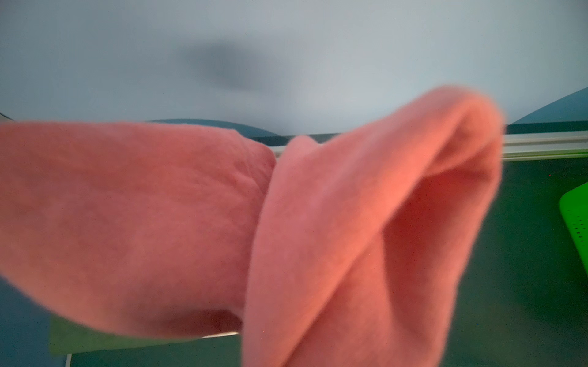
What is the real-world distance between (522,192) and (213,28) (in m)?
0.556

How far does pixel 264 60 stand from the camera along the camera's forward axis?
0.743 feet

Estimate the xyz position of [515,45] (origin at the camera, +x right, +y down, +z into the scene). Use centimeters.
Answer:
(25.1, -15.3, 23.1)

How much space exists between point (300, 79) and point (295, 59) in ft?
0.083

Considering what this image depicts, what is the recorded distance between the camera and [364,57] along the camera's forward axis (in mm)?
231

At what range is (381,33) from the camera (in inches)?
8.25

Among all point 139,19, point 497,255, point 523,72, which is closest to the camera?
point 139,19

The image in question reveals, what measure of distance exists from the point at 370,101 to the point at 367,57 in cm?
7.0

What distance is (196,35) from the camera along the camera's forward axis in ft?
0.659

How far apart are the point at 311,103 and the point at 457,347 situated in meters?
0.410

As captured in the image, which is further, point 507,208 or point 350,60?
point 507,208

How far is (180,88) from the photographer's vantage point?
25.1 cm

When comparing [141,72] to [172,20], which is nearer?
[172,20]

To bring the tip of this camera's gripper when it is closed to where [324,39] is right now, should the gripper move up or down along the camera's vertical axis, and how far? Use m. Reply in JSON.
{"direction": "up", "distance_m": 0.196}

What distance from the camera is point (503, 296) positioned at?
0.335 m

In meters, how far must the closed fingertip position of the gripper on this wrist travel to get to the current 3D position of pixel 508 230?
0.470

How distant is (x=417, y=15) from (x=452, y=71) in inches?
3.80

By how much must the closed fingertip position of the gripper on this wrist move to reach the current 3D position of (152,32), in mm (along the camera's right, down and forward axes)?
(-132, -192, 103)

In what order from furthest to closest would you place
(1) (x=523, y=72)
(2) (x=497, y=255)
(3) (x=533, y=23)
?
(2) (x=497, y=255), (1) (x=523, y=72), (3) (x=533, y=23)

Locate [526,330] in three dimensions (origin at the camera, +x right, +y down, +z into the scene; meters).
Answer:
(0.370, 0.205, 0.322)

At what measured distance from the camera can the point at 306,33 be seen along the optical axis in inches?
8.13

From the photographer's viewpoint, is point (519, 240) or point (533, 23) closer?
point (533, 23)

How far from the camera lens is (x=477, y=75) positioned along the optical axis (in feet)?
0.860

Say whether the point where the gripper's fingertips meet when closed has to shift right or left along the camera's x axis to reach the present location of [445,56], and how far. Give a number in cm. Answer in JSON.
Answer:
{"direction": "right", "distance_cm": 17.6}

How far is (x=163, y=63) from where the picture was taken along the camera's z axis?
0.222 metres

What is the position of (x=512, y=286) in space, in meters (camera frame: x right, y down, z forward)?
(0.365, 0.147, 0.339)

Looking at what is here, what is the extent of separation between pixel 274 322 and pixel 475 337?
426mm
